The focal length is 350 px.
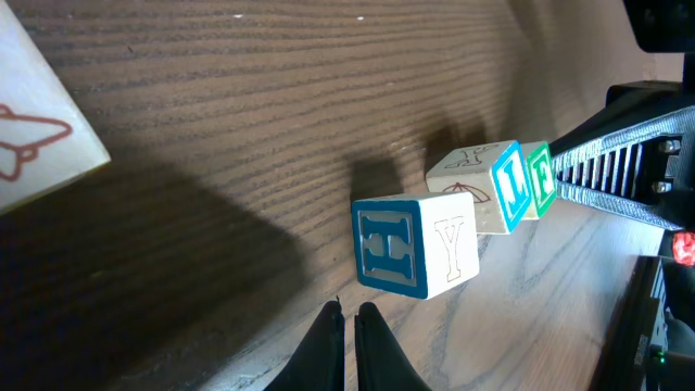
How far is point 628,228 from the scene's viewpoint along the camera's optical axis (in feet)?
1.402

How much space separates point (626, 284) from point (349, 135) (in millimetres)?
444

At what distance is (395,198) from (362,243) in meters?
0.021

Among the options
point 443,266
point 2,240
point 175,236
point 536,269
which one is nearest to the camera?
point 2,240

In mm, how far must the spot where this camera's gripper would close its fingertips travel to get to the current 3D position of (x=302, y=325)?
20

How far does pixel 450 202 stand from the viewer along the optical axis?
0.111m

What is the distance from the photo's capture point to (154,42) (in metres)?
0.084

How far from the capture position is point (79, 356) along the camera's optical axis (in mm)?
72

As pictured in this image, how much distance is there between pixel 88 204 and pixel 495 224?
13.0cm

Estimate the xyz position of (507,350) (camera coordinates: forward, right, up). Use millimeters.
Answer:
(199, 90, -88)

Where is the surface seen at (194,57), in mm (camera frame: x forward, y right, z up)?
(90, -40, 36)

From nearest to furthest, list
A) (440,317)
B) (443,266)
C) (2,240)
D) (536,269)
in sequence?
(2,240) < (443,266) < (440,317) < (536,269)

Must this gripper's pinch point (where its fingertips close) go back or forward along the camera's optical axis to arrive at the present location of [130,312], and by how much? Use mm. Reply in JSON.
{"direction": "back", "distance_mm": 17}

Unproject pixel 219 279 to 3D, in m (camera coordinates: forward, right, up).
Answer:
(0.092, -0.034, -0.022)

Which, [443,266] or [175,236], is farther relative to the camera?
[443,266]

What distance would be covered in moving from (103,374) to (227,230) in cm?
4.0

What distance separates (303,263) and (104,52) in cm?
7.3

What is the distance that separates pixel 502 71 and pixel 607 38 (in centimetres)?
29.5

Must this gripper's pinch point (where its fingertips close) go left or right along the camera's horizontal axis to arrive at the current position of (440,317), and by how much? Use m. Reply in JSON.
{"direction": "right", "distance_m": 0.041}

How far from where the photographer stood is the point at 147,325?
0.080 metres

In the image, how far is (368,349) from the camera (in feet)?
0.220

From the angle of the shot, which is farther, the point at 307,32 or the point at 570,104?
the point at 570,104

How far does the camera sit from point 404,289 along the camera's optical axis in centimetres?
10.8

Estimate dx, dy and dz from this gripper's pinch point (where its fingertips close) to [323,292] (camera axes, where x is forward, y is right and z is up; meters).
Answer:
(0.019, -0.008, 0.002)

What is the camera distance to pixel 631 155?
0.174 m

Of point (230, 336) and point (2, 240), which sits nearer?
point (2, 240)

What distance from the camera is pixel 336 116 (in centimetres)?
12.1
